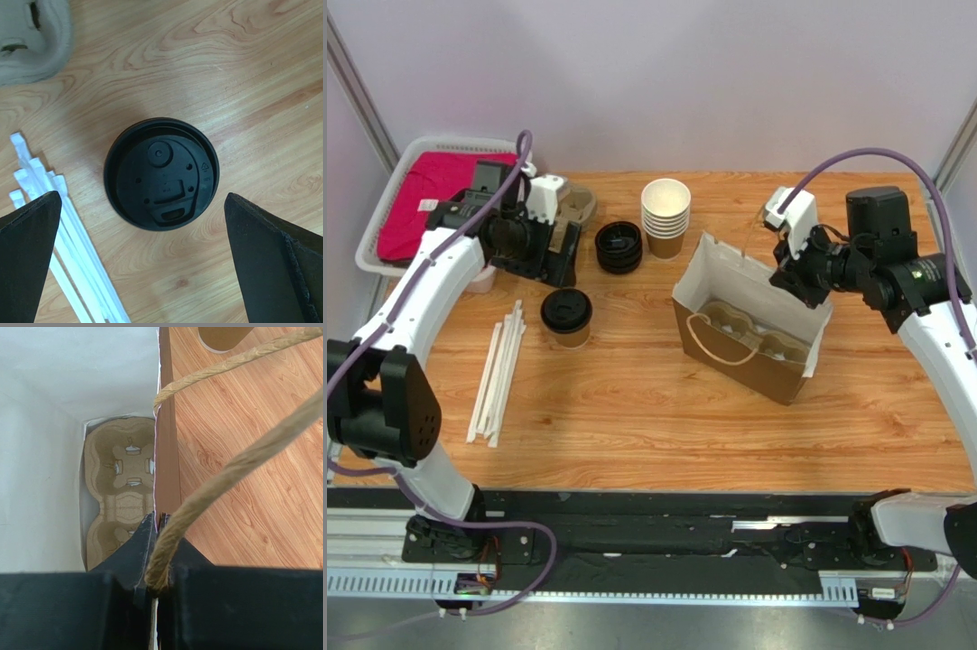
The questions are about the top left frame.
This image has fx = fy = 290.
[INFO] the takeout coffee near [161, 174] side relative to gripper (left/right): right
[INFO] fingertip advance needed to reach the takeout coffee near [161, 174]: 2 inches
